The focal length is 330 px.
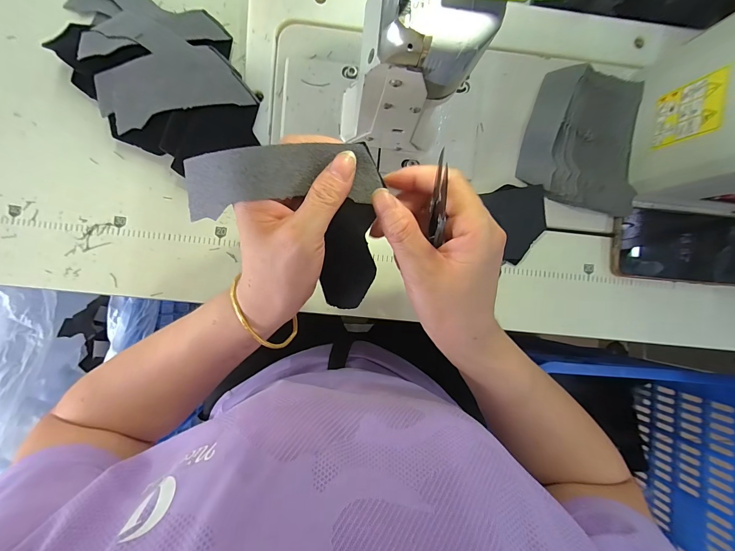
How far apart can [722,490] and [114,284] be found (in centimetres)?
101.6

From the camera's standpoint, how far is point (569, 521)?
193mm

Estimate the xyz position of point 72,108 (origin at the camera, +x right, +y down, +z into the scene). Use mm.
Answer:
(-296, -168, 333)

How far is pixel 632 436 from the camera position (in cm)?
76.1

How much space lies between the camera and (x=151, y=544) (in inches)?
5.68

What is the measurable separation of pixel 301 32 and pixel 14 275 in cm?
37.1

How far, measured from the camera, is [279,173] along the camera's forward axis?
19.8 centimetres

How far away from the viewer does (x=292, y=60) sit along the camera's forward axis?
13.09 inches

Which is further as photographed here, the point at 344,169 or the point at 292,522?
the point at 344,169

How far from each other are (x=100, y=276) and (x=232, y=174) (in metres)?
0.240

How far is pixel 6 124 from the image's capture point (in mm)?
328

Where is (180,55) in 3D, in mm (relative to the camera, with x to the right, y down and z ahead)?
(-178, -210, 316)

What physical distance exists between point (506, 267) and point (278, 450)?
0.945 ft

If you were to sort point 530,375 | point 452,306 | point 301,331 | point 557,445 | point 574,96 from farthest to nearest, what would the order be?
point 301,331, point 574,96, point 557,445, point 530,375, point 452,306

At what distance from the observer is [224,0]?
0.359 metres

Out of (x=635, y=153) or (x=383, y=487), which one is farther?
(x=635, y=153)

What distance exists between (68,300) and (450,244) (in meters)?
0.742

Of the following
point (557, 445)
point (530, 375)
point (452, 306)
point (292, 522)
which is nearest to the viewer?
point (292, 522)

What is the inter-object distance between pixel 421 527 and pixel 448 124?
33.9 centimetres

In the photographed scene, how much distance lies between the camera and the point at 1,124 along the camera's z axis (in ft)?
1.077

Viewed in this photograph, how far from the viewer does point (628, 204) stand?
0.350 metres

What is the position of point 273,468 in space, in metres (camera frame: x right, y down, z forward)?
(-0.048, 0.098, 0.169)

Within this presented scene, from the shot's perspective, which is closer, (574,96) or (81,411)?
(81,411)
